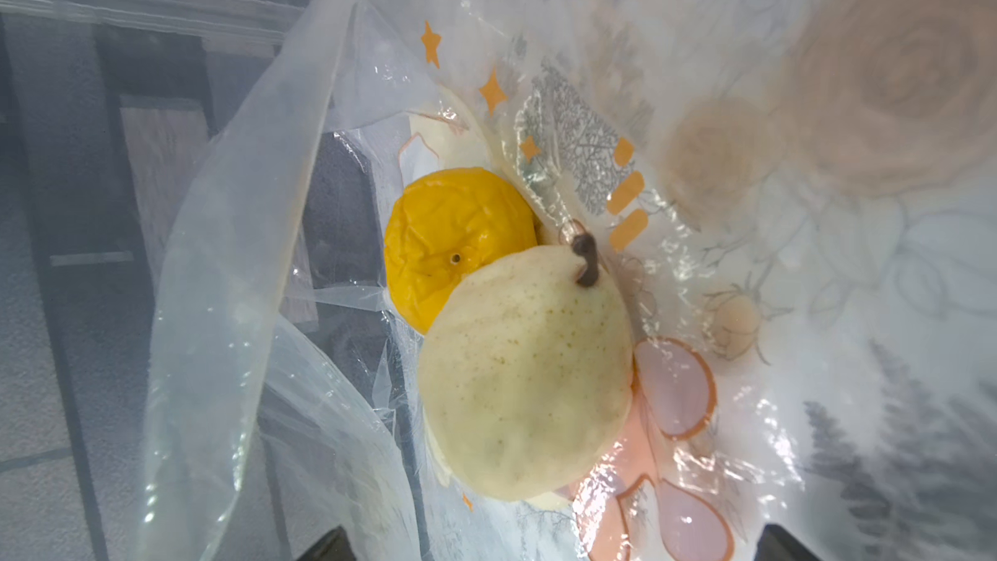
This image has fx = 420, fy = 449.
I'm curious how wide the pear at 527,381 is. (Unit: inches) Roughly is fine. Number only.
3
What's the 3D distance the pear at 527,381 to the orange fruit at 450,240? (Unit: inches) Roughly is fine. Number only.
3
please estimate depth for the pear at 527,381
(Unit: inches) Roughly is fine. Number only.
5
